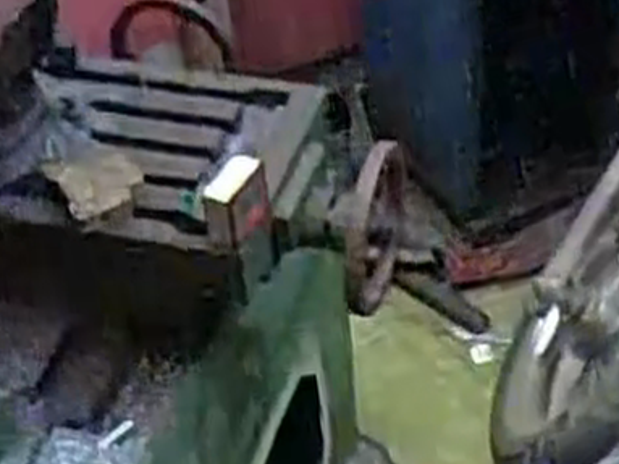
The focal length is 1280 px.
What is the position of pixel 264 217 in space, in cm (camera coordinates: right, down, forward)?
(-3.6, -1.2, 104.4)

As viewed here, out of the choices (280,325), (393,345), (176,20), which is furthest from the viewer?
(393,345)

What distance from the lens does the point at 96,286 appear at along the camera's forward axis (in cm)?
110.7

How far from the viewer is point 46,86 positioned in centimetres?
115.0

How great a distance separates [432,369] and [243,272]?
2.387 ft

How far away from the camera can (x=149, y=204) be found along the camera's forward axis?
1.055 metres

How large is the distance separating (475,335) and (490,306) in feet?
0.189

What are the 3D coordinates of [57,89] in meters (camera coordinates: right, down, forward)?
(-0.221, -0.125, 1.154)

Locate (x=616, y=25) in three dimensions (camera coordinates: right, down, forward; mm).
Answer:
(419, -283, 1726)

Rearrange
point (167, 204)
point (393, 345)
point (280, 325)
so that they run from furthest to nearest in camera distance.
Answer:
1. point (393, 345)
2. point (280, 325)
3. point (167, 204)

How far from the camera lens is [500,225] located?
1.964m

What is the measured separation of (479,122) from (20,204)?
2.855 ft

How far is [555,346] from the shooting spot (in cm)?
164.1

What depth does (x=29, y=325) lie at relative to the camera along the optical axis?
1.131 meters

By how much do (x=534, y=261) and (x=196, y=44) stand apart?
72.2 cm

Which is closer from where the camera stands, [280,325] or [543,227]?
[280,325]

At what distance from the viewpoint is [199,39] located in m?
1.489

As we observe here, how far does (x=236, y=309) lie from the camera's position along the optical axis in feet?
3.728

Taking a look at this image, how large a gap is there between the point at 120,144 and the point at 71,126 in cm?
4.8

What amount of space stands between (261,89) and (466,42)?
555mm

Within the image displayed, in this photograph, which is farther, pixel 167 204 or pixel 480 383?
pixel 480 383

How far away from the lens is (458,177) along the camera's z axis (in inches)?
73.53

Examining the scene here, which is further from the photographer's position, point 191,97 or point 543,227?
point 543,227
